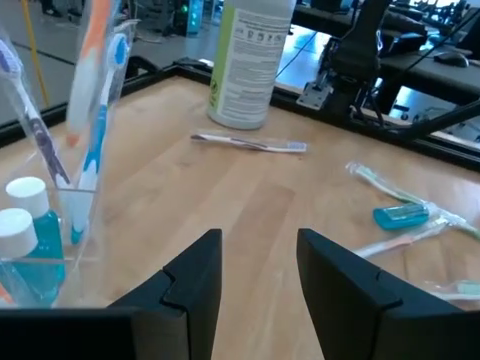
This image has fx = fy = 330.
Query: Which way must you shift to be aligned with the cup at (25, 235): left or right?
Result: Left
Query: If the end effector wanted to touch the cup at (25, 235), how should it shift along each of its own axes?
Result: Left 12.6cm, down 3.5cm, forward 6.6cm
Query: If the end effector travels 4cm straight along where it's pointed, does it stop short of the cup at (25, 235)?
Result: Yes
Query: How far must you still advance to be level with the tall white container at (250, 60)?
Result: 42.9cm
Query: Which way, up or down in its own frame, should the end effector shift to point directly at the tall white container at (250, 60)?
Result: Up
